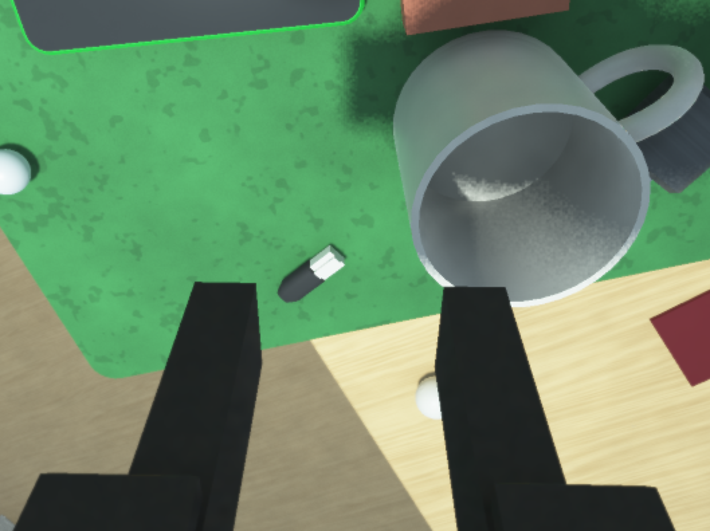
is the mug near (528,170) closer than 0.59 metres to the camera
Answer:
Yes.
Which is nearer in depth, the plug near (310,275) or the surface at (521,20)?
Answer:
The surface at (521,20).
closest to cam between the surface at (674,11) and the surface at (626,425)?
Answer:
The surface at (674,11).
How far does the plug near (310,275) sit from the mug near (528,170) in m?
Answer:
About 0.125 metres.
